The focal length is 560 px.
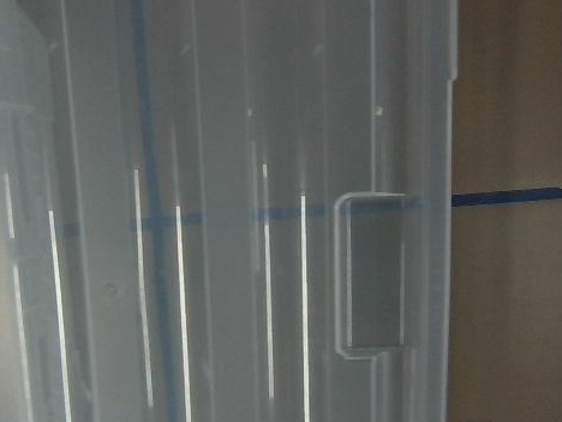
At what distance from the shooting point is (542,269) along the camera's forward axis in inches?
19.51

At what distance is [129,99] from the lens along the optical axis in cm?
44.2

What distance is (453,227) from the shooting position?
48.5 cm

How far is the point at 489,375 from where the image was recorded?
50.3 centimetres

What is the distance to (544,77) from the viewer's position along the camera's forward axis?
1.559 feet

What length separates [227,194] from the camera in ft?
1.51

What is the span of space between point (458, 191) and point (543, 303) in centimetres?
12.8

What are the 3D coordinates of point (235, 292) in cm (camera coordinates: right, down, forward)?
(-3.8, 7.0, 47.1)

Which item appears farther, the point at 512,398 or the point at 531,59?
the point at 512,398

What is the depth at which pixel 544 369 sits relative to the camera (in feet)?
1.67

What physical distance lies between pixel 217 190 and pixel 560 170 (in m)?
0.29

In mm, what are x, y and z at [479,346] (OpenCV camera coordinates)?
(176, 120, 499)

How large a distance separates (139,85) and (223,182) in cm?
10.1

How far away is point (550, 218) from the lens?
491 mm

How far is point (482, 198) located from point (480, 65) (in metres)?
0.11

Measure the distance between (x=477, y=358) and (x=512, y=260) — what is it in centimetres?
9.2

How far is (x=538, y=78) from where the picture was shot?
475 millimetres

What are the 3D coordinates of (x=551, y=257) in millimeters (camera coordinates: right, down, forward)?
(234, 41, 495)

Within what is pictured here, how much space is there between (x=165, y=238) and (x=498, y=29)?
319 millimetres
